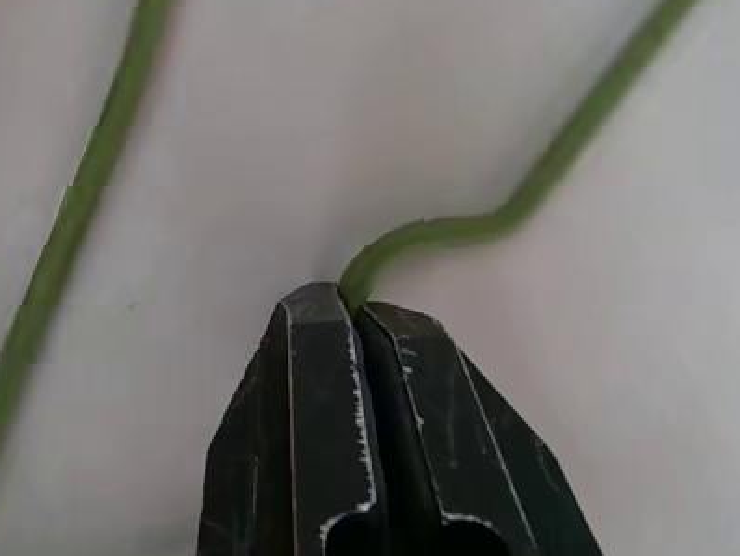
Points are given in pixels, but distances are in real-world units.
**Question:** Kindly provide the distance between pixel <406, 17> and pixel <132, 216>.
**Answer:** 4.8 cm.

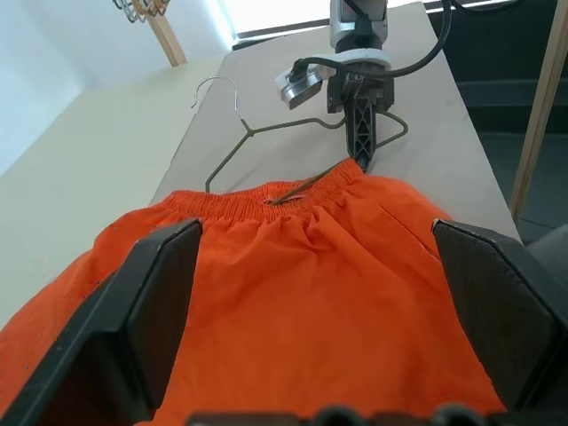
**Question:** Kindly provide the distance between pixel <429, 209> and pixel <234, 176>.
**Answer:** 24.8 cm.

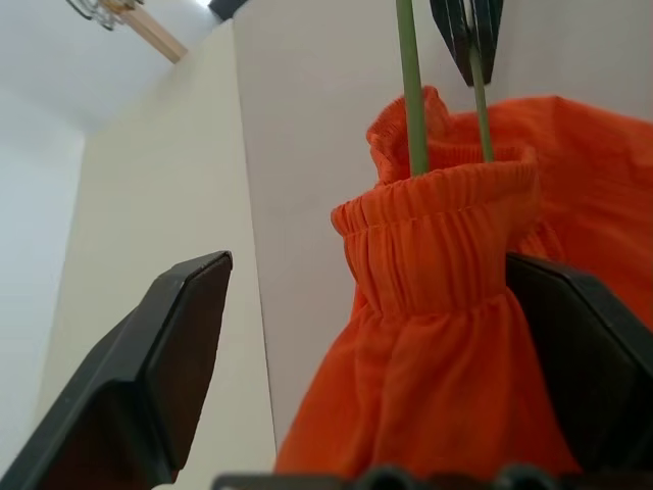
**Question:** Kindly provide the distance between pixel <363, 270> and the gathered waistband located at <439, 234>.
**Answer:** 1.8 cm.

